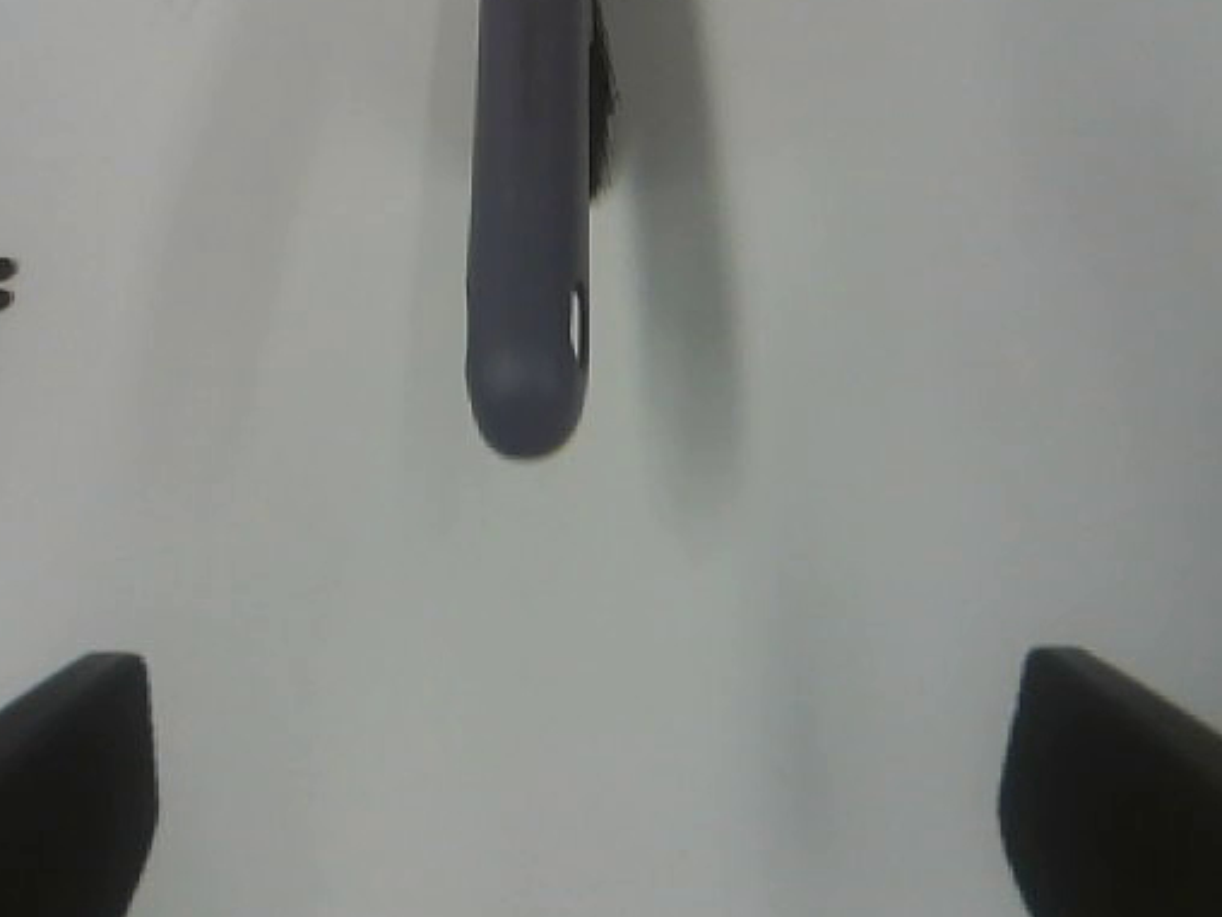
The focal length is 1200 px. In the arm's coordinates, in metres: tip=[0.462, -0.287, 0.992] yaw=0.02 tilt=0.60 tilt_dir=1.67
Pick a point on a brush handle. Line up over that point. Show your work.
Brush handle: at (525, 282)
Going straight down, the gripper lands at: (604, 718)
Error right in the image ~ -0.015 m
Error up in the image ~ 0.096 m
Image right, in the arm's axes = (cos(yaw), sin(yaw)) = (cos(0.02), sin(0.02)) = (1.000, 0.020)
Image up, in the arm's axes = (-sin(yaw), cos(yaw)) = (-0.020, 1.000)
Move = error right * image right + error up * image up = -0.015 * (1.000, 0.020) + 0.096 * (-0.020, 1.000) = (-0.017, 0.096) m
Target = tip + move = (0.462, -0.287) + (-0.017, 0.096) = (0.445, -0.191) m
Length of the move = sqrt((-0.017)**2 + 0.096**2) = 0.097 m
Already lined up (within 0.02 m)? 0.097 >= 0.02, so no
